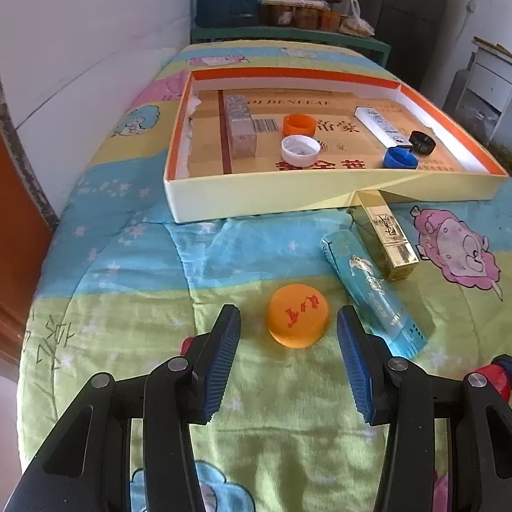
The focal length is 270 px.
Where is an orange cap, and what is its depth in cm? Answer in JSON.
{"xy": [298, 314], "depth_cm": 12.1}
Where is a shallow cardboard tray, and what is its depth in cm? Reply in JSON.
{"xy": [261, 201], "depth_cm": 15.9}
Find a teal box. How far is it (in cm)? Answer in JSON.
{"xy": [370, 289], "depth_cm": 13.4}
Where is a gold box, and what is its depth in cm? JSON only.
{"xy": [388, 239], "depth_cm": 14.9}
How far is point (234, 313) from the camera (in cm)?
11.3
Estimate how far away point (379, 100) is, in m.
0.338
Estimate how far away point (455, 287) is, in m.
0.151
